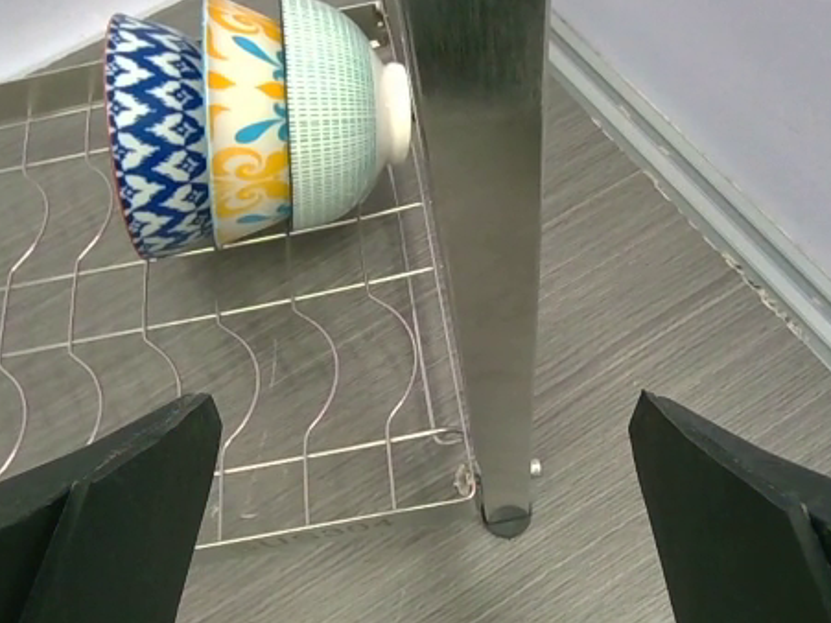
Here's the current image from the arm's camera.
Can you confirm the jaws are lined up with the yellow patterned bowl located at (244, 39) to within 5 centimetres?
No.
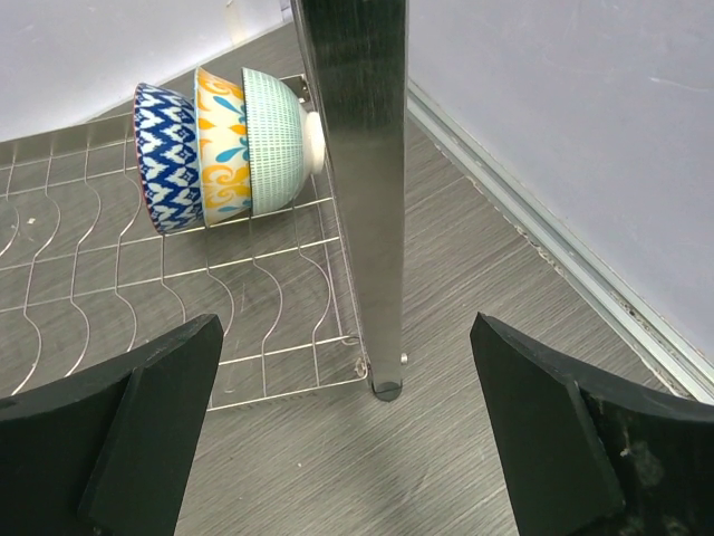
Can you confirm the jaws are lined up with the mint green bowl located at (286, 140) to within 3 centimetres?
No.
